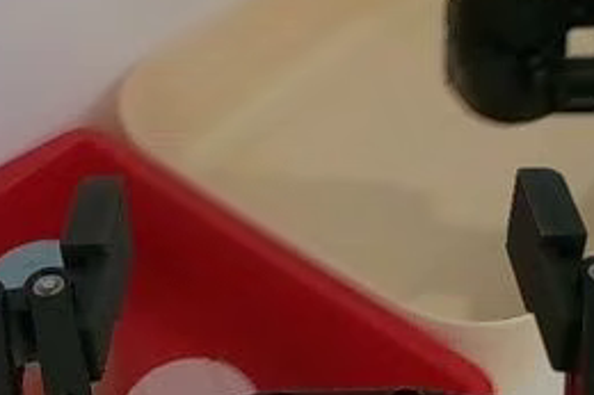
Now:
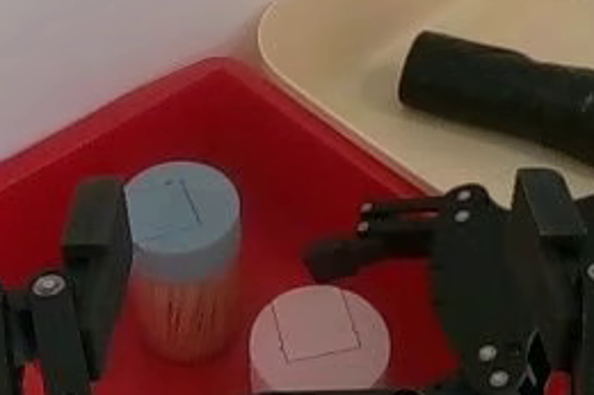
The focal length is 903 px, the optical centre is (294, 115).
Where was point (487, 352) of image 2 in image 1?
out of view
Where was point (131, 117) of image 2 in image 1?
out of view
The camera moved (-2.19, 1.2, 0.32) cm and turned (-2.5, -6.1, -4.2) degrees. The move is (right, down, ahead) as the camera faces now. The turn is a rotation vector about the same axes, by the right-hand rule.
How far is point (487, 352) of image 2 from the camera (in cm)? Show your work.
Match in image 1: out of view, so can't triangulate
Depth by eye ≈ 26.7 cm
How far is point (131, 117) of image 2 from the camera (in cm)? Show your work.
Match in image 1: out of view, so can't triangulate
Depth by eye ≈ 42.6 cm
